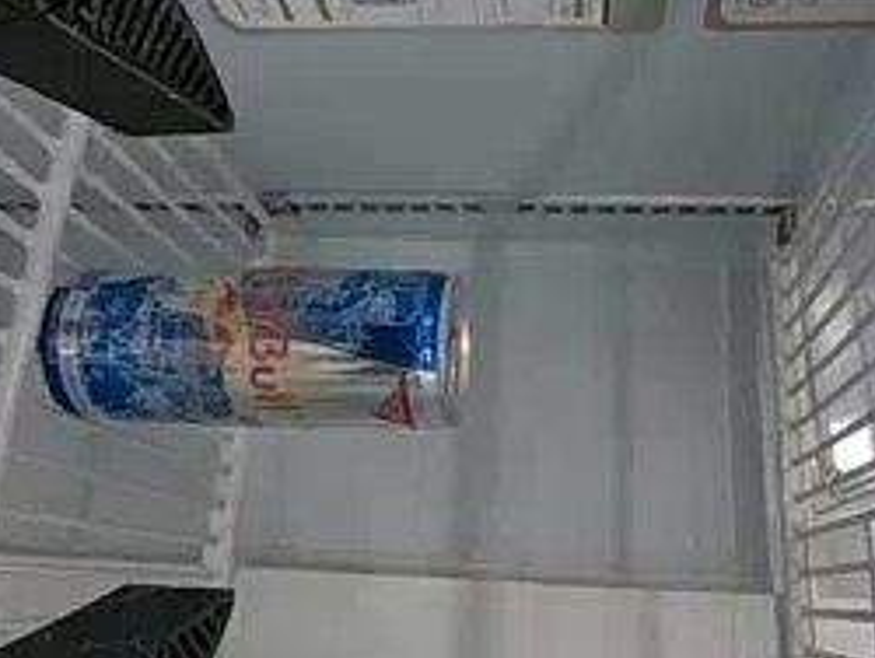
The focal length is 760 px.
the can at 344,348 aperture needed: 4.9 cm
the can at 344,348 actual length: 13.5 cm
